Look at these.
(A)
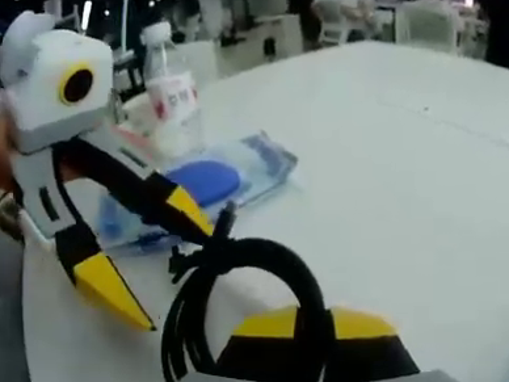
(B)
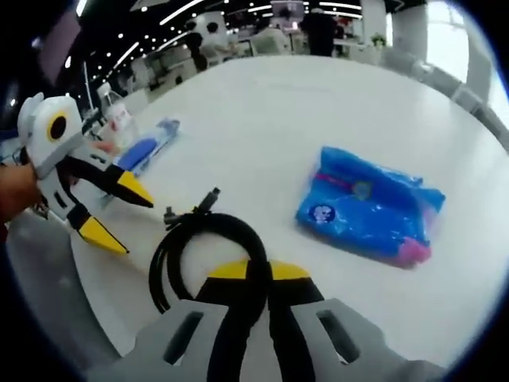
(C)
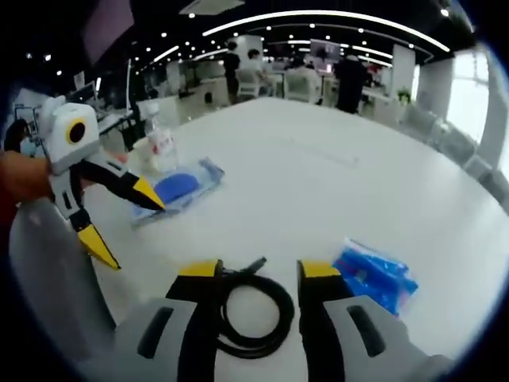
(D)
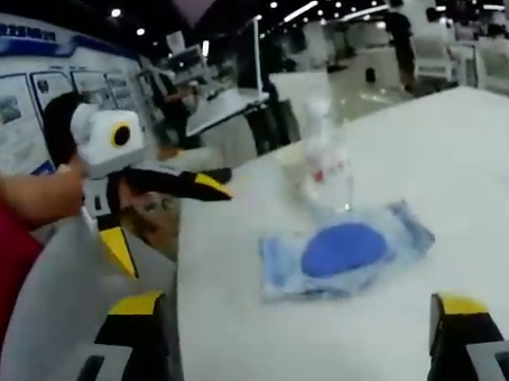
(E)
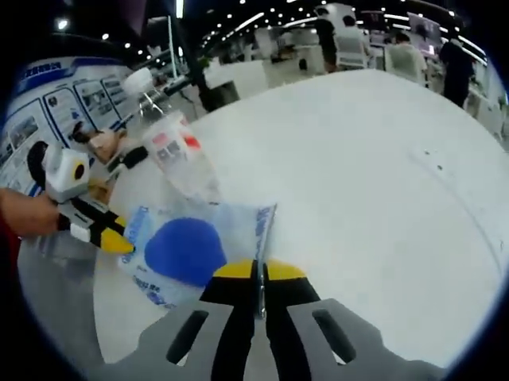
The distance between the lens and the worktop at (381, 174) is 17cm.
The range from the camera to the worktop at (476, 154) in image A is 25cm.
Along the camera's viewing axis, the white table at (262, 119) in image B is 26cm out.
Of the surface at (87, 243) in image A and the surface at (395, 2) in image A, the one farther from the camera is the surface at (395, 2) in image A.
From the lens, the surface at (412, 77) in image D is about 268cm away.
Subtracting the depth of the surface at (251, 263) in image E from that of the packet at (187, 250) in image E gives 5cm.
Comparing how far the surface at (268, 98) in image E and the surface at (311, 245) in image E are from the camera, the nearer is the surface at (311, 245) in image E.
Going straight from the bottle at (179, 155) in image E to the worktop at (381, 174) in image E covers 23cm.
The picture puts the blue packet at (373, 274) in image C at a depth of 15cm.
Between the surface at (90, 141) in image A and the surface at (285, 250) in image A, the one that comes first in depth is the surface at (285, 250) in image A.
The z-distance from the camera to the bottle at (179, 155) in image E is 16cm.
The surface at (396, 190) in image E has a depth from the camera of 15cm.
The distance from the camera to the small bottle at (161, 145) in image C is 33cm.
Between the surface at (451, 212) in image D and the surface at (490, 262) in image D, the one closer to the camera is the surface at (490, 262) in image D.
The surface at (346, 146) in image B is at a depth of 19cm.
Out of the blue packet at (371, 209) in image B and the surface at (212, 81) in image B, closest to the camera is the blue packet at (371, 209) in image B.
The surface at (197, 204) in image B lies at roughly 18cm from the camera.
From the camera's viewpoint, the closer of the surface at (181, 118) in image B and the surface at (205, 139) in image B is the surface at (205, 139) in image B.
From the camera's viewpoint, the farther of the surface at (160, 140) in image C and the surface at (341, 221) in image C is the surface at (160, 140) in image C.
